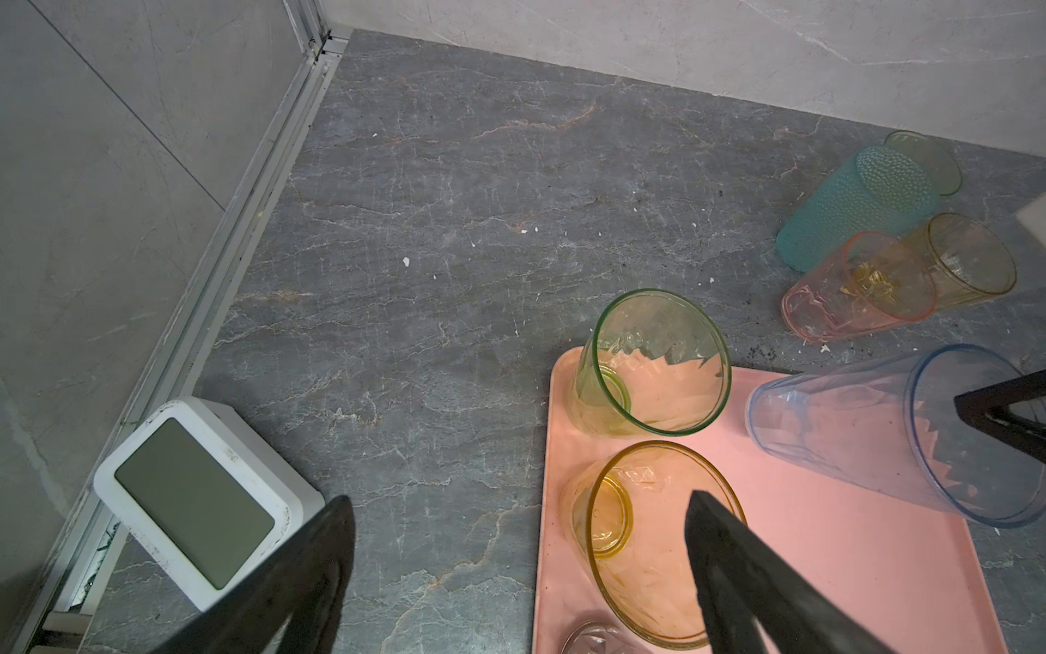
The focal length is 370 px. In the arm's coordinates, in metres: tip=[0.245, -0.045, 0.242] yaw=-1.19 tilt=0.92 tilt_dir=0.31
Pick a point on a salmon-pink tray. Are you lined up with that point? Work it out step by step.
Salmon-pink tray: pixel (888, 557)
Going straight down, the gripper lands at: (493, 506)
Gap right in the image ~ 0.343 m
Gap up in the image ~ -0.039 m
Image right, in the arm's axes = (cos(yaw), sin(yaw)) = (cos(-1.19), sin(-1.19)) = (0.372, -0.928)
Image up, in the arm's axes = (-sin(yaw), cos(yaw)) = (0.928, 0.372)
Move = gap right * image right + gap up * image up = 0.343 * (0.372, -0.928) + (-0.039) * (0.928, 0.372) = (0.091, -0.333) m
New position = tip + move = (0.245, -0.045) + (0.091, -0.333) = (0.336, -0.378) m
Length of the move = sqrt(0.091**2 + (-0.333)**2) = 0.345 m
Lined up (within 0.02 m)? 0.345 >= 0.02, so no
